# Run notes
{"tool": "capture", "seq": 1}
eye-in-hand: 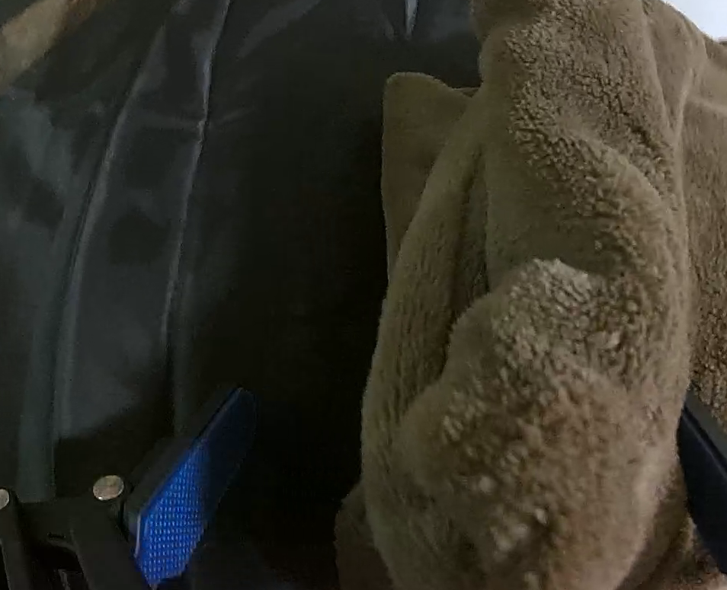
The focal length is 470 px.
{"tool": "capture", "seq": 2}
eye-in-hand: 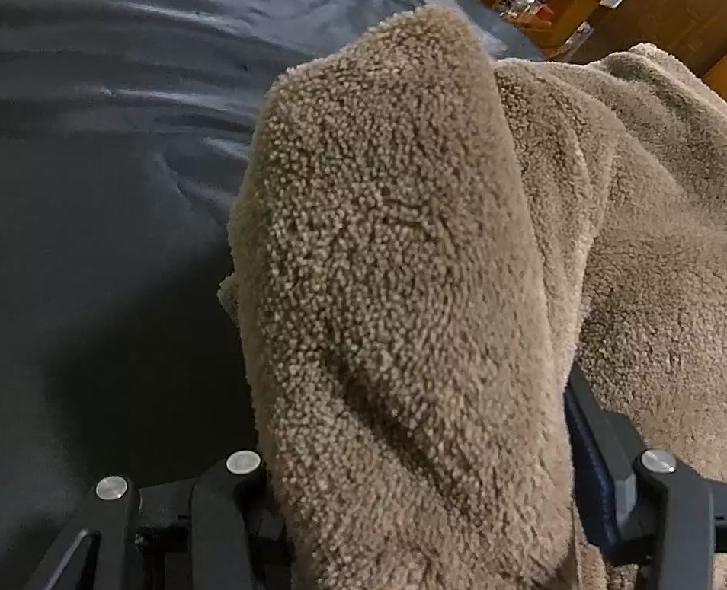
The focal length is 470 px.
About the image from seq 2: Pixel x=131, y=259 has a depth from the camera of eight inches.
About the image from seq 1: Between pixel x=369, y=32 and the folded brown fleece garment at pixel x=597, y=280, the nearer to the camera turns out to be the folded brown fleece garment at pixel x=597, y=280.
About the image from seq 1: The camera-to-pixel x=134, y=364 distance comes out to five inches.
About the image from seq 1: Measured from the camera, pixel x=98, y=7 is eight inches away.
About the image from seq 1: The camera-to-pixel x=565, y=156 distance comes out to three inches.
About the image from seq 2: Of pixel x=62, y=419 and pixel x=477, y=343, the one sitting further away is pixel x=62, y=419.
